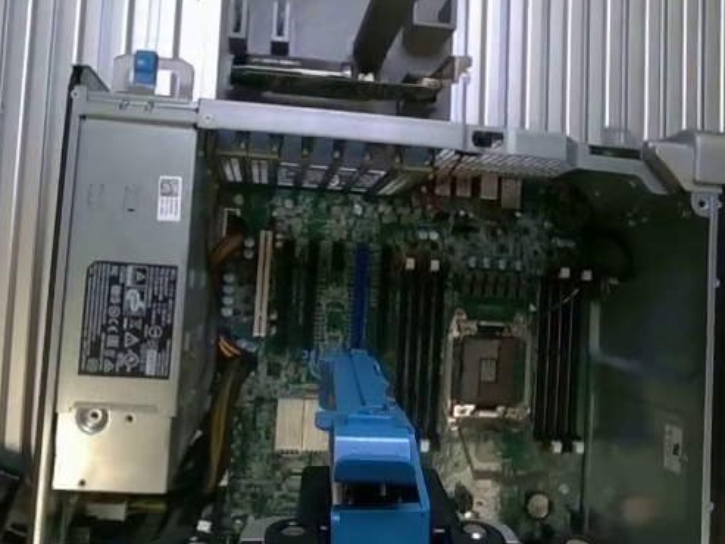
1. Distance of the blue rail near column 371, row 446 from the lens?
11.7 cm.
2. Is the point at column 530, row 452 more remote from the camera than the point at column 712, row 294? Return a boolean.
True
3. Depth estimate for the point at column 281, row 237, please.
46.7 cm.
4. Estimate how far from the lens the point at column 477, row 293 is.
49.6 cm.
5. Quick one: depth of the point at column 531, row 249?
51.1 cm.
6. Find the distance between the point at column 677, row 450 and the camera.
40.9 cm.
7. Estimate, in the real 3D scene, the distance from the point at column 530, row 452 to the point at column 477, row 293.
14.5 cm.
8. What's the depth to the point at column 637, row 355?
45.9 cm.
